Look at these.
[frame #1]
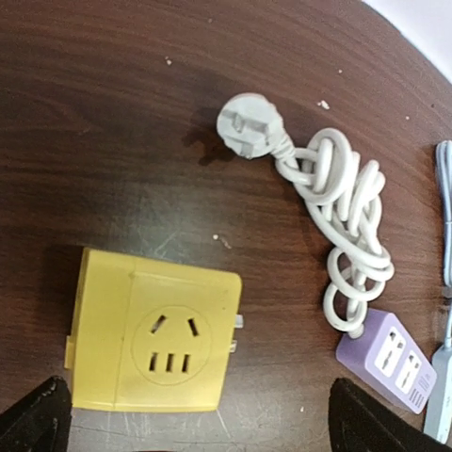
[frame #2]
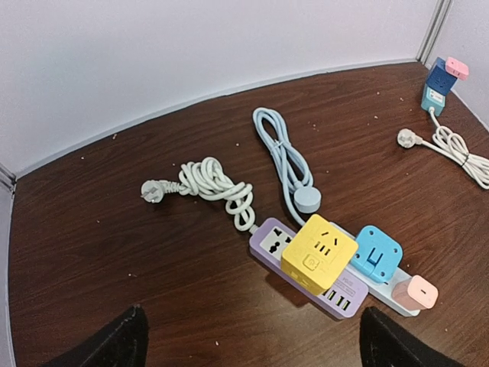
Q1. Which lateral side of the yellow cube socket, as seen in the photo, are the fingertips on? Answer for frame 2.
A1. Left.

